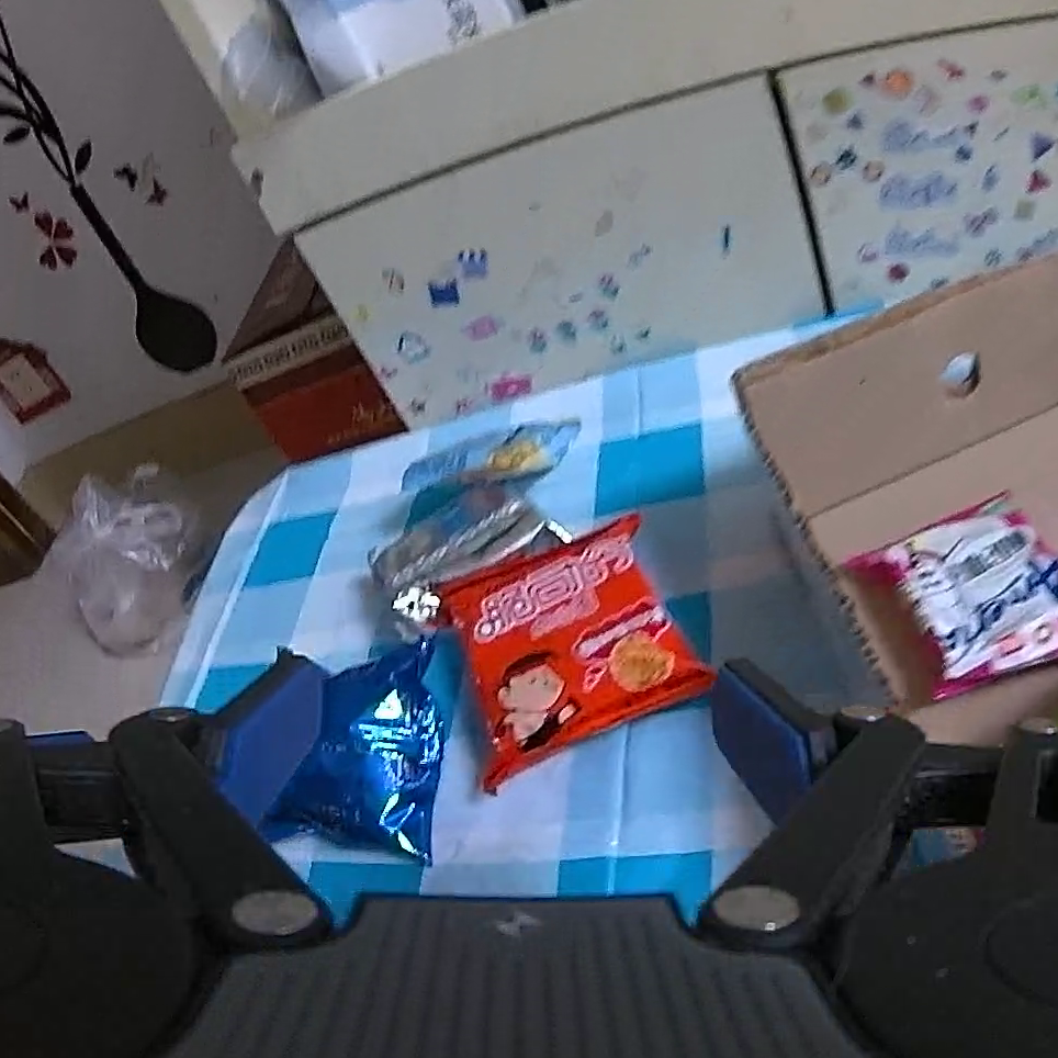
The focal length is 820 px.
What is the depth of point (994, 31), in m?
0.300
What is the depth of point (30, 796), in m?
0.066
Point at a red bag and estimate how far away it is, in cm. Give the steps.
Position in the image: (581, 642)
Edges: (471, 687), (660, 599)
Apparent size = sqrt((660 - 471)**2 + (687 - 599)**2) = 208 px
Physical size ~ 7.9 cm
Distance from the camera = focal length * physical size / apparent size = 820 * 7.9 / 208 = 31.1 cm
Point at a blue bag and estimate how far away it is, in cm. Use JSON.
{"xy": [367, 757], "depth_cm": 28.9}
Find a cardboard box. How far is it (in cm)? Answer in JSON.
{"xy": [877, 412], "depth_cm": 29.2}
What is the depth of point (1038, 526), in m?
0.264
